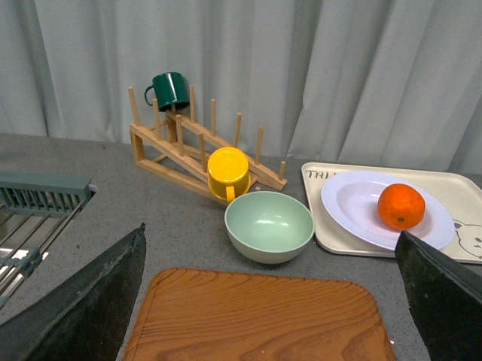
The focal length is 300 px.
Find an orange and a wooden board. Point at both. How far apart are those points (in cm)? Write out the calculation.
Orange: at (401, 206), depth ≈ 50.3 cm
Wooden board: at (199, 315), depth ≈ 37.1 cm
Gap across the image ≈ 34.4 cm
Depth gap = 50.3 − 37.1 = 13.2 cm
Straight-line distance = √(gap across the image² + depth gap²) = √(34.4² + 13.2²) = 36.8 cm
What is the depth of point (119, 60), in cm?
64.9
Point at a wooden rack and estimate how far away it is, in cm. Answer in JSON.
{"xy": [171, 127], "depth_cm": 67.8}
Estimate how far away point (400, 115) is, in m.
0.672
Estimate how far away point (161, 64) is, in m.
0.648
